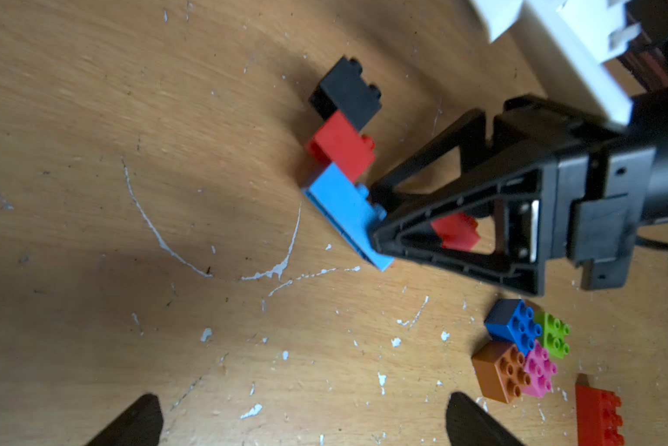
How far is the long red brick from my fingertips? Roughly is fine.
0.35m

